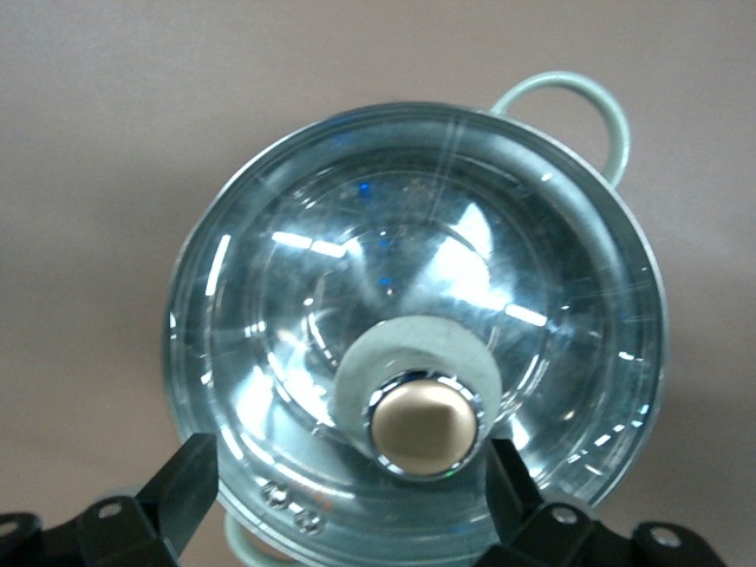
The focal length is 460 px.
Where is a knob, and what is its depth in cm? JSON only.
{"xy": [428, 421], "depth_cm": 16.0}
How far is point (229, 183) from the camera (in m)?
0.198
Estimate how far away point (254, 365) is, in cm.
25.8
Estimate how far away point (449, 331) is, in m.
0.180
